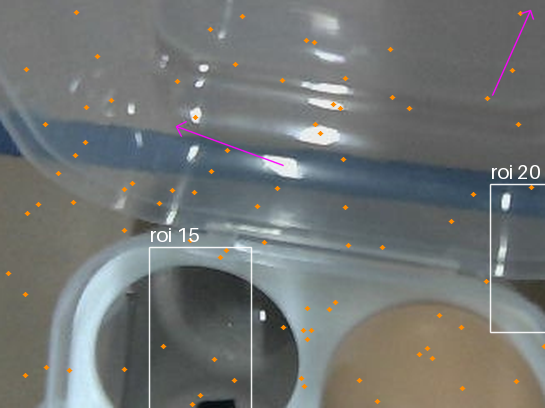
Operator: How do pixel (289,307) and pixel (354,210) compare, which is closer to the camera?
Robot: pixel (289,307)
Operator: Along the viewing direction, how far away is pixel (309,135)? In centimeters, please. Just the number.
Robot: 17.6
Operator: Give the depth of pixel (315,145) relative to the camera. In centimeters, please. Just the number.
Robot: 17.6
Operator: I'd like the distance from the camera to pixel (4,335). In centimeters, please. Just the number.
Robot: 19.5
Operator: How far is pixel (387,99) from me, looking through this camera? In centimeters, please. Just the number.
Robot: 17.2
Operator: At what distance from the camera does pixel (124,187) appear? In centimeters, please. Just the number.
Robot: 18.4
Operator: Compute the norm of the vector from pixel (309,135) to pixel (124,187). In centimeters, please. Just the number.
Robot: 4.5
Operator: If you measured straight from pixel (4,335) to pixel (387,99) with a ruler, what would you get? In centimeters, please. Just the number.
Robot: 10.8
